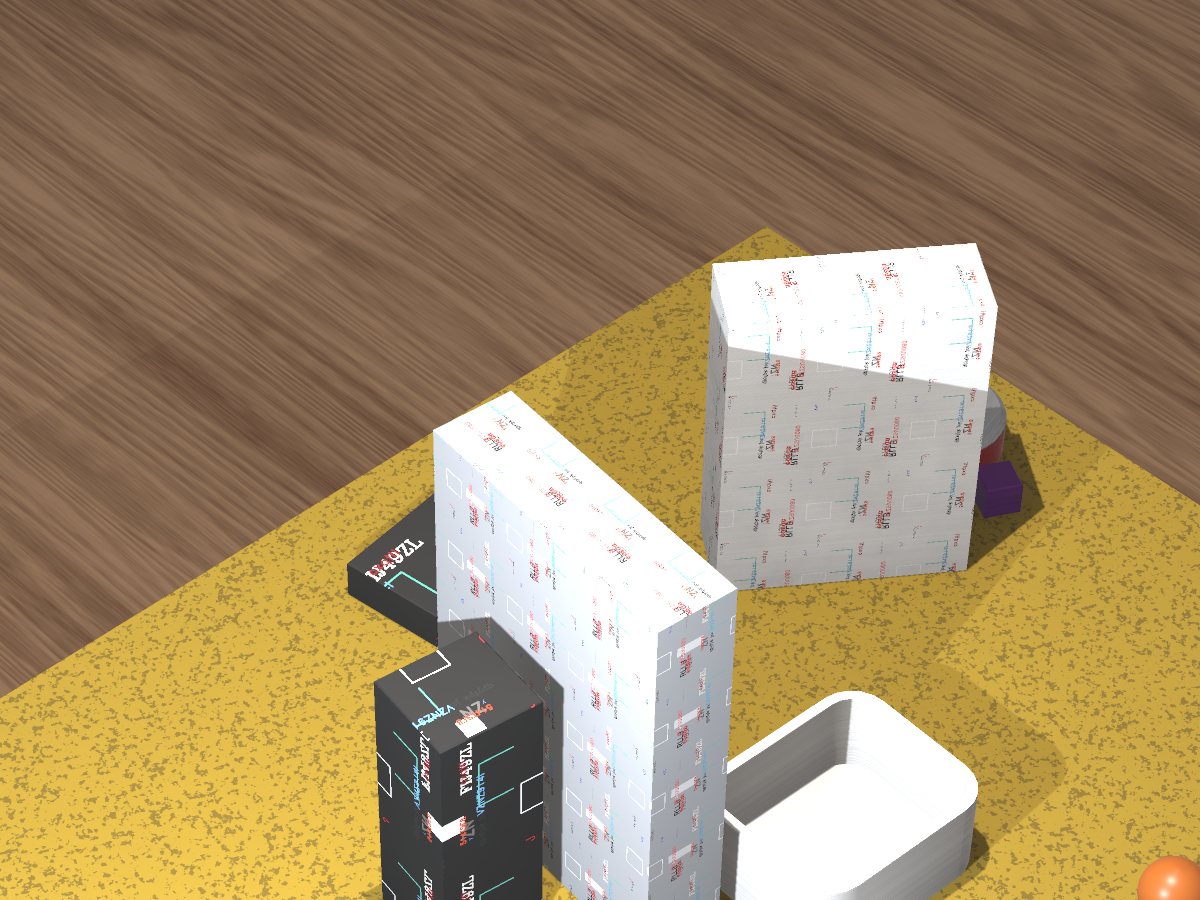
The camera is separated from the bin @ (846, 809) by 212 centimeters.
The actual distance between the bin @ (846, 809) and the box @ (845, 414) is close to 24 centimeters.
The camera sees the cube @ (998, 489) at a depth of 229 centimeters.
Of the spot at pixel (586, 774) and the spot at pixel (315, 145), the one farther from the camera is the spot at pixel (315, 145).
